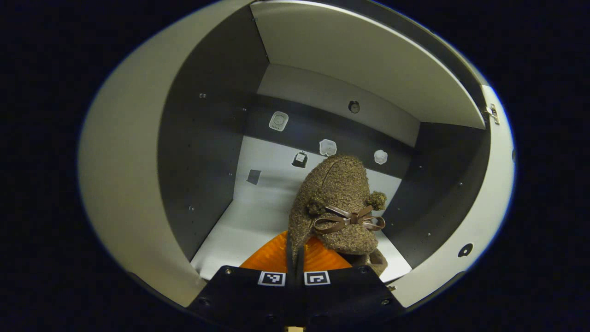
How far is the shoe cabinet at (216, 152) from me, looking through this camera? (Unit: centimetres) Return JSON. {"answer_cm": 22.8}
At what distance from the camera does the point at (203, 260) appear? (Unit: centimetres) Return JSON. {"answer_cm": 17.3}
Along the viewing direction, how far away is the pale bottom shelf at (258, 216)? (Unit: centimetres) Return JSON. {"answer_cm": 35.6}
